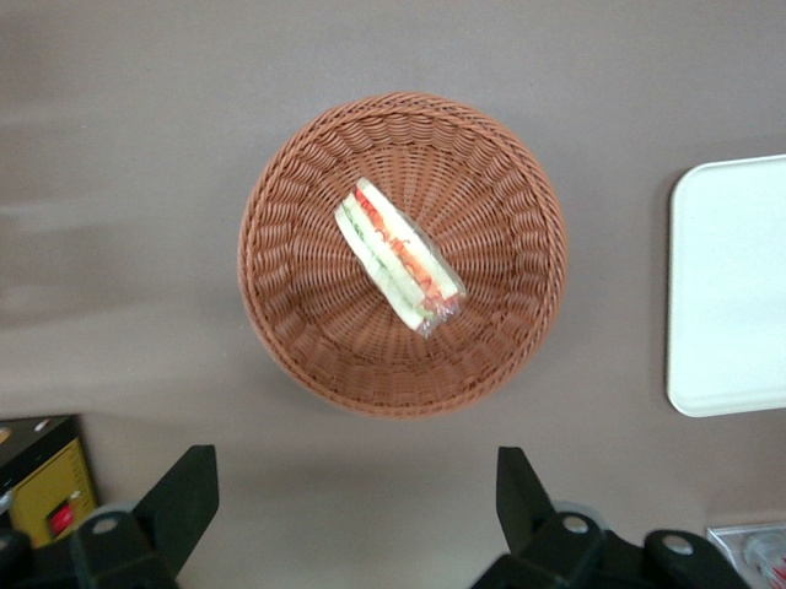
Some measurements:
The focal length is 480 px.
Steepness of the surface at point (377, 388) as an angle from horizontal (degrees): 59 deg
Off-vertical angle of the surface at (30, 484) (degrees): 3 deg
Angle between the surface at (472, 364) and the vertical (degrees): 30 deg
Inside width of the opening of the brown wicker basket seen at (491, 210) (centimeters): 27 centimetres
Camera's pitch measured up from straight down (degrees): 13 deg
